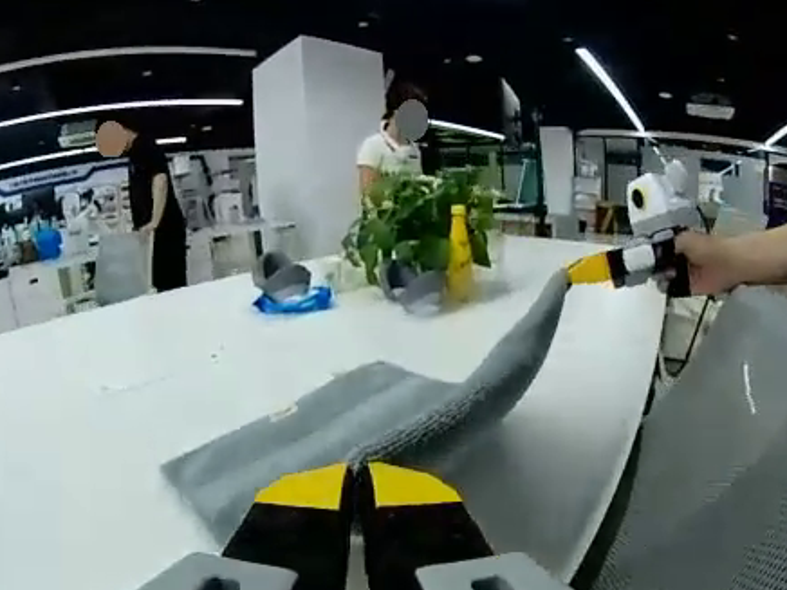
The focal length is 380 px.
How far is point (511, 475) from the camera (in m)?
0.310
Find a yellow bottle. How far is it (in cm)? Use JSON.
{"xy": [459, 235], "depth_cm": 81.1}
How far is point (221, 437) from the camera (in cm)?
37.4
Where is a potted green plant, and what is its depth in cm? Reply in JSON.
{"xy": [403, 226], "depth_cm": 84.6}
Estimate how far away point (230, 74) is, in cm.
412.5
